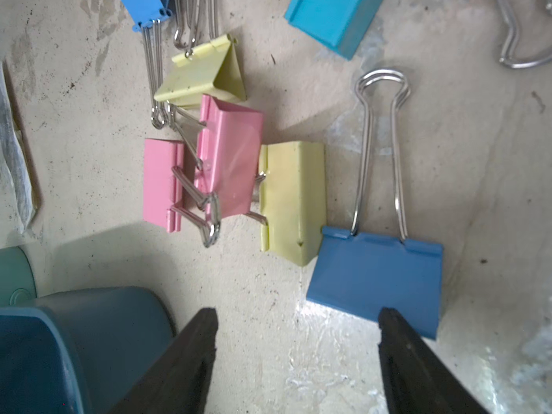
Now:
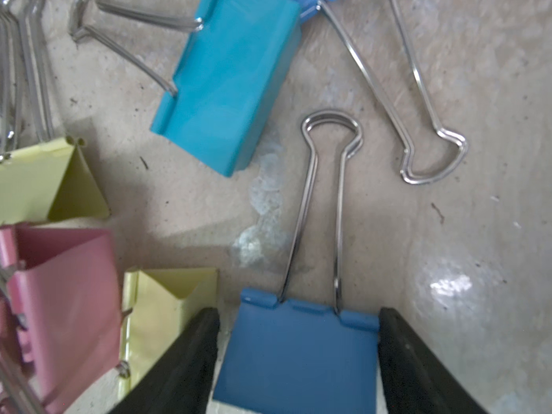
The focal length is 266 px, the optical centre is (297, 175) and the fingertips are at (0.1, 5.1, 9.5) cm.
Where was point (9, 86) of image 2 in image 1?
[195, 7]
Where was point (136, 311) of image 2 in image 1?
[267, 176]
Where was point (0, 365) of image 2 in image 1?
[184, 180]
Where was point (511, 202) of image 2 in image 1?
out of view
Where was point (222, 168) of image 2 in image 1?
[333, 43]
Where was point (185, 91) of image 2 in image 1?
out of view
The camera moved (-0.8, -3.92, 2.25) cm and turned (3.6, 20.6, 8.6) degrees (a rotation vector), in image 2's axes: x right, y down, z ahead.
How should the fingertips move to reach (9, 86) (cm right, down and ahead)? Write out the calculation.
Same point in image 1: (195, 7)
Lens distortion: small, but non-square pixels can throw off triangulation
Estimated depth ≈ 12.0 cm
Right of the camera ≈ -13.1 cm
Down from the camera ≈ -3.8 cm
From the fingertips = (right, down, depth) - fingertips = (-13.1, -3.8, 12.0) - (0.1, 5.1, 9.5) = (-13.2, -8.9, 2.5) cm
Between the fingers? no
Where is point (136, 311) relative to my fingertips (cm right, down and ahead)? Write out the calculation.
Same point in image 1: (267, 176)
Lens distortion: small, but non-square pixels can throw off triangulation
Estimated depth ≈ 9.8 cm
Right of the camera ≈ -6.0 cm
Down from the camera ≈ 4.7 cm
From the fingertips = (right, down, depth) - fingertips = (-6.0, 4.7, 9.8) - (0.1, 5.1, 9.5) = (-6.1, -0.4, 0.3) cm
Between the fingers? no
